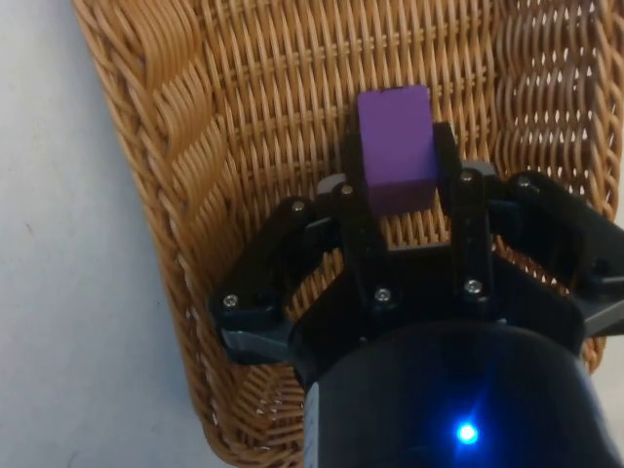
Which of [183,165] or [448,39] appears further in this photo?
[448,39]

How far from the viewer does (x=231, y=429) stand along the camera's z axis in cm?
27.4

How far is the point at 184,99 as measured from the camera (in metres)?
0.228

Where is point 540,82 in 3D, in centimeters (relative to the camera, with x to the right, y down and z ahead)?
(9.6, -6.8, 25.2)

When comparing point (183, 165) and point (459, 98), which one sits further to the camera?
point (459, 98)

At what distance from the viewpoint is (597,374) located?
378 millimetres

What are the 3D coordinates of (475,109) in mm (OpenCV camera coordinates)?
(75, -63, 277)

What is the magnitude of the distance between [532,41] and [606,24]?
0.109 ft

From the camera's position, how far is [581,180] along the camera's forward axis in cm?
24.9

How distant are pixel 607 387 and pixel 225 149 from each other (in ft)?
0.953

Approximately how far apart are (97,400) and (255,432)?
0.099m

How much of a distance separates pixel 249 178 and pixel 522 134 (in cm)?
12.6

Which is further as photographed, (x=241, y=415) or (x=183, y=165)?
(x=241, y=415)

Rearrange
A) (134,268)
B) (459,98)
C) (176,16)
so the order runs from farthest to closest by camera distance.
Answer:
(134,268) > (459,98) > (176,16)

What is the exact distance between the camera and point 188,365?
252 millimetres

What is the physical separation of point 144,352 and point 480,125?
0.677ft

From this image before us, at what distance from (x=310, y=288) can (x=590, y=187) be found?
139mm

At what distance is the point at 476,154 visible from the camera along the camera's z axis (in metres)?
0.286

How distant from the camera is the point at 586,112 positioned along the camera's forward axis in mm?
239

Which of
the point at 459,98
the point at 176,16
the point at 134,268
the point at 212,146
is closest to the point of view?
the point at 176,16

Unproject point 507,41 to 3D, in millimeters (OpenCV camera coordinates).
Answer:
(84, -88, 259)

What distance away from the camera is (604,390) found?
0.384 metres

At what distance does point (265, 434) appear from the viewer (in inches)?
11.28
